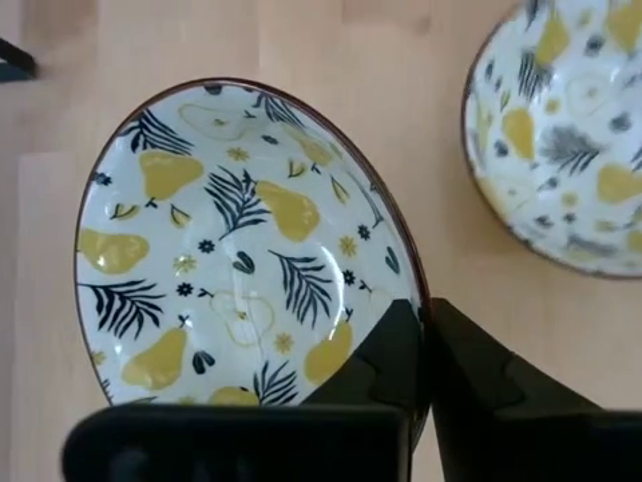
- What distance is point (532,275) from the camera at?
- Roughly 20.9 centimetres.
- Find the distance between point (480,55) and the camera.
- Roughly 16.3 centimetres.
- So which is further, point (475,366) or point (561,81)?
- Point (561,81).
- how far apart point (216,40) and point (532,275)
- Roughly 21.3 centimetres.
